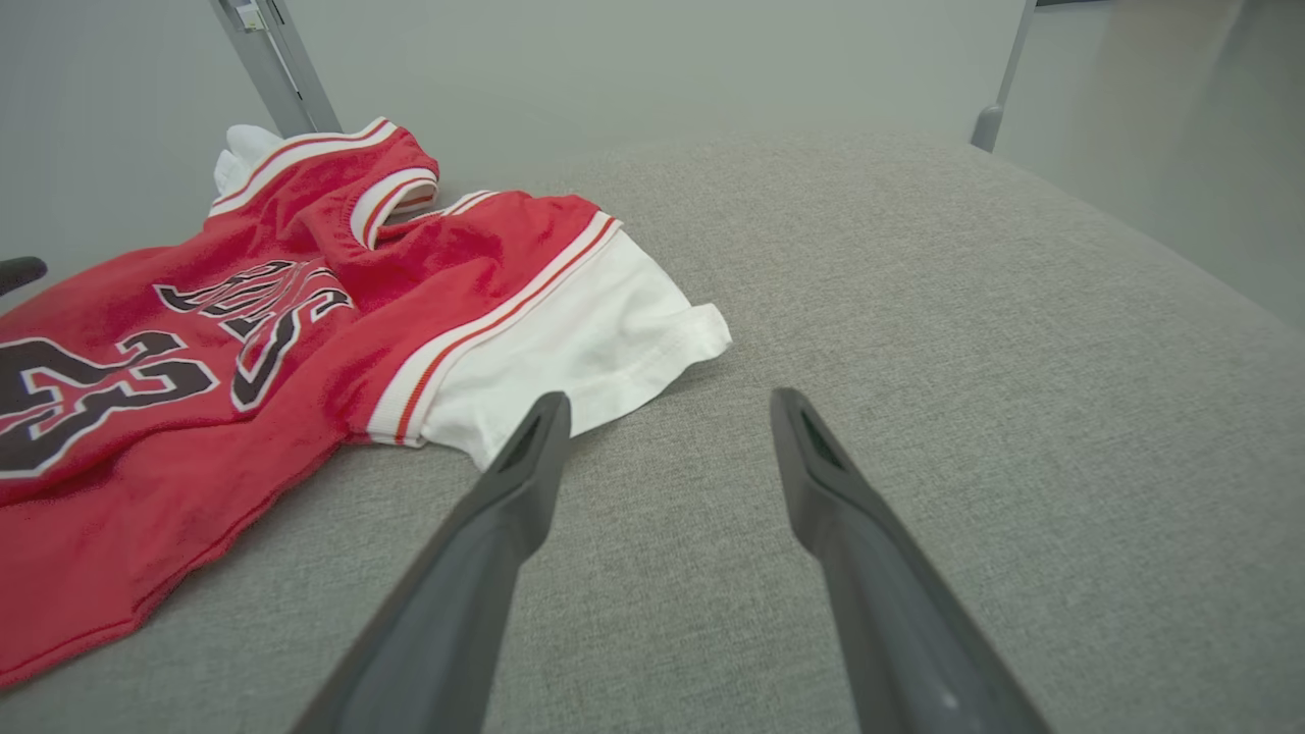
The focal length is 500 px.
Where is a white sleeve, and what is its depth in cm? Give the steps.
Location: (614, 334)
Edge pixels: (468, 453), (676, 287)
Span in pixels = sqrt((676 - 468)^2 + (453 - 287)^2) = 266 px
Physical span ≈ 11.2 cm
Depth = focal length * physical span / span in pixels = 500 * 11.2 / 266 = 21.1 cm
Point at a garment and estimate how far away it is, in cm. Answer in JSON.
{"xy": [328, 327], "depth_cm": 21.1}
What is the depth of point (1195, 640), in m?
0.136
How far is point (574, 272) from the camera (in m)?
0.249
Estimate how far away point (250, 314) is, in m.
0.254
